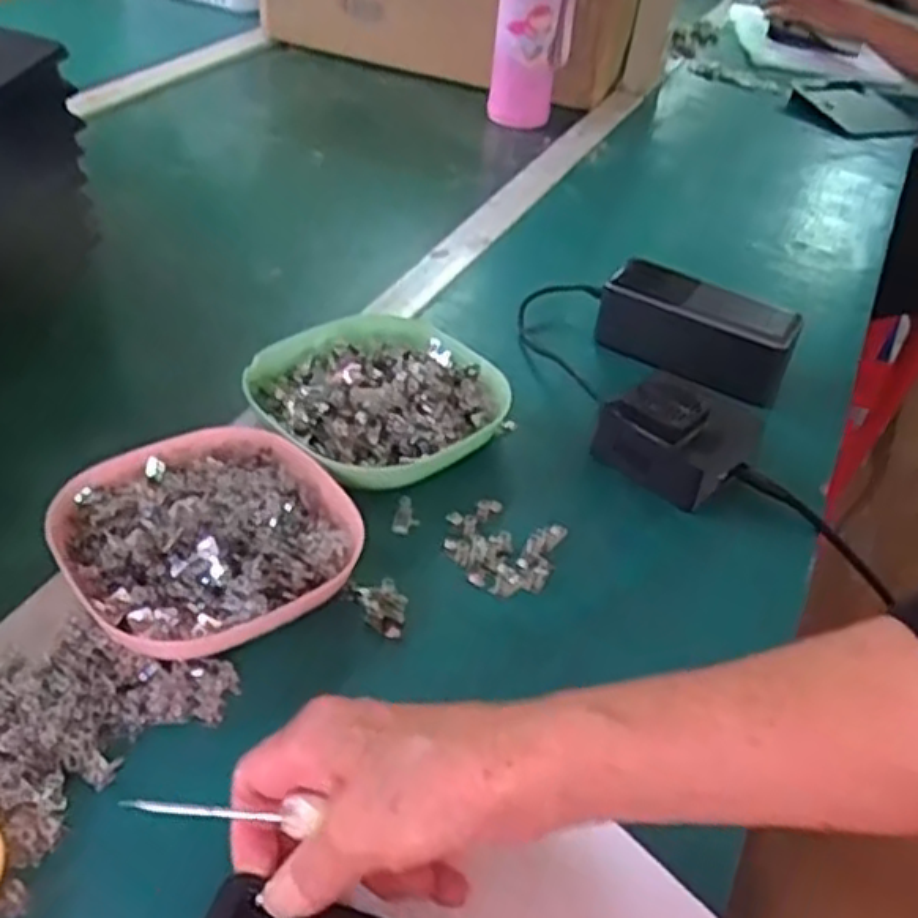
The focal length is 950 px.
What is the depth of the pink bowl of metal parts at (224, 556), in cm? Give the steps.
Edge pixels: (79, 601), (329, 474)
Real size ≈ 13.9 cm
Size in pixels = √((329 − 79)² + (601 − 474)²) = 280 px
Depth = focal length × real size ÷ size in pixels = 950 × 13.9 ÷ 280 = 47.2 cm
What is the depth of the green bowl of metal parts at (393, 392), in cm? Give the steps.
Edge pixels: (244, 393), (512, 393)
Real size ≈ 16.4 cm
Size in pixels = 512 − 244 = 268 px
Depth = focal length × real size ÷ size in pixels = 950 × 16.4 ÷ 268 = 58.1 cm
